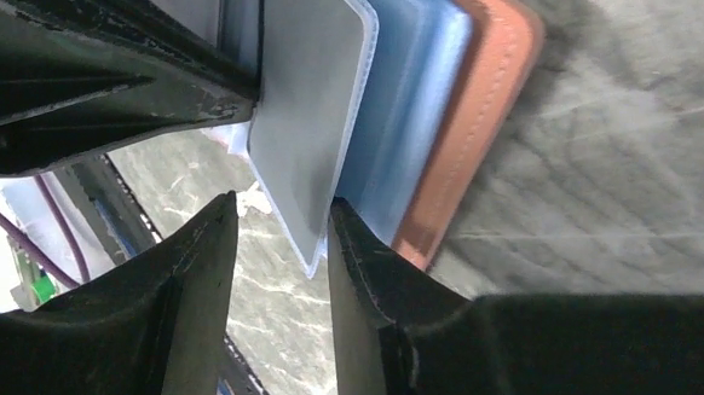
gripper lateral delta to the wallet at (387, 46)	right 1 inch
